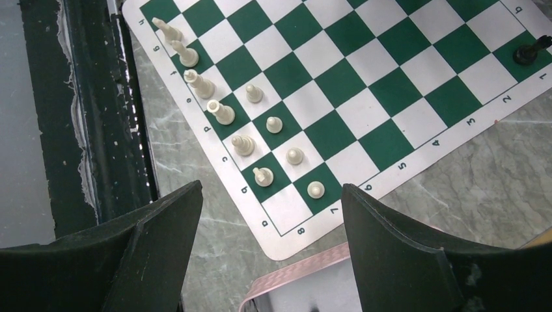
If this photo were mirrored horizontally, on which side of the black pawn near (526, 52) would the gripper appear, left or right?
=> Right.
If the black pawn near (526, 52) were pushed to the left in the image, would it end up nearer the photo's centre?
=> Yes.
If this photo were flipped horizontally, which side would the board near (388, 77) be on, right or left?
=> Left.
